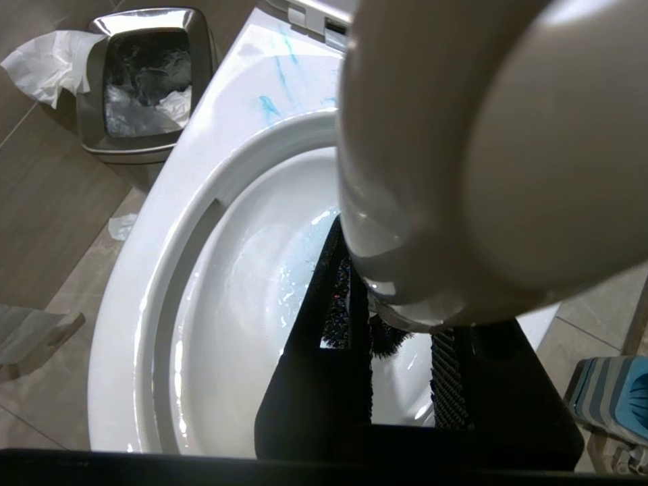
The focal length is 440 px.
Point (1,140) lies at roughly 612 mm from the camera.
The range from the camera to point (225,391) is 458 mm.
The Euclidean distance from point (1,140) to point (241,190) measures 382 mm.
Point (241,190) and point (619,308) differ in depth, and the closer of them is point (241,190).
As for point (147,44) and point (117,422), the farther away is point (147,44).
